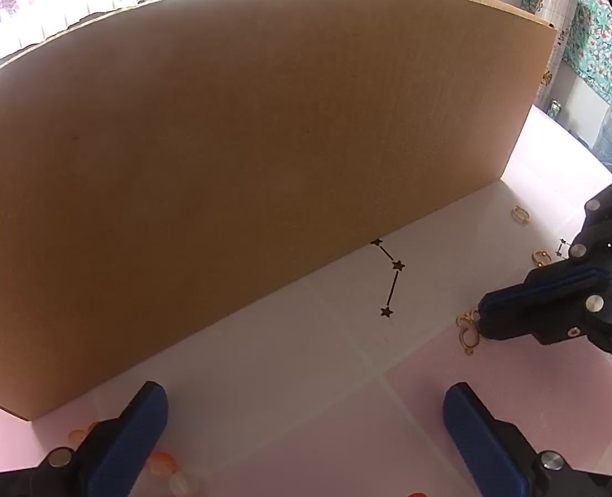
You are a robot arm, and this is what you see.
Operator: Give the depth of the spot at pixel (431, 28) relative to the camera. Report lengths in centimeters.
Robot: Approx. 8.1 cm.
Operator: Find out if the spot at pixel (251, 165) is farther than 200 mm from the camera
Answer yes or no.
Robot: No.
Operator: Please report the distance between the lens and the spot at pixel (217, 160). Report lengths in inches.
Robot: Approx. 3.1 in.
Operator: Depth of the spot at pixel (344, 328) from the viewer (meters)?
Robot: Approx. 0.126 m.
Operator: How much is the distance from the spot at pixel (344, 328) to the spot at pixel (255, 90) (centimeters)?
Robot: Approx. 9.1 cm.
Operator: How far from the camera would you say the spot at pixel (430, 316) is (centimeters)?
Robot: Approx. 13.0 cm.
